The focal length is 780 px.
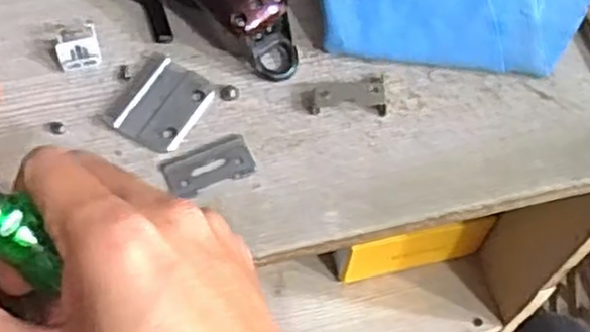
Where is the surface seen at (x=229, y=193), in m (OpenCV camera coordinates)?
(-0.030, 0.013, 0.366)

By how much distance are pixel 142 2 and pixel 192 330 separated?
0.689ft

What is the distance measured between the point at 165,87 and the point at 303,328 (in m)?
0.29

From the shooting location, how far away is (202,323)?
26.3 cm

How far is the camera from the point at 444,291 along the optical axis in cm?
63.7

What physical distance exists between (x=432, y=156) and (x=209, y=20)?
5.05 inches

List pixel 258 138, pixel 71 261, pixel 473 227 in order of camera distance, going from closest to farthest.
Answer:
pixel 71 261 → pixel 258 138 → pixel 473 227

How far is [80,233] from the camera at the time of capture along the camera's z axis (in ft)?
0.85

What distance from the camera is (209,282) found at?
0.27 m

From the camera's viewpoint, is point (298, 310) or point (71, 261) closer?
point (71, 261)

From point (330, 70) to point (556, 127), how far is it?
118 mm

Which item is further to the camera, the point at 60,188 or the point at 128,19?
the point at 128,19

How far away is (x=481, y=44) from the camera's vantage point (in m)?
0.38

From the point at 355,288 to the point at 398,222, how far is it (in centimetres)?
28.4

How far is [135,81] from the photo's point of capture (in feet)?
1.28

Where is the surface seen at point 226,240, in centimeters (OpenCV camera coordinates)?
(-2.6, 2.8, 29.7)

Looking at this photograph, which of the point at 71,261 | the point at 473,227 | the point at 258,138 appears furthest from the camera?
the point at 473,227

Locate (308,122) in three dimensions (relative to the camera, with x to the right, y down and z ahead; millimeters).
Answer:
(7, -21, 382)

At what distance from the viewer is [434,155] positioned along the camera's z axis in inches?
14.69

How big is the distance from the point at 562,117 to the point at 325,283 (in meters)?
0.30

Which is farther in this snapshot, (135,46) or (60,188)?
(135,46)

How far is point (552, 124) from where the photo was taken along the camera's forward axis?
38.2 cm

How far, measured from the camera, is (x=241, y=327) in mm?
271
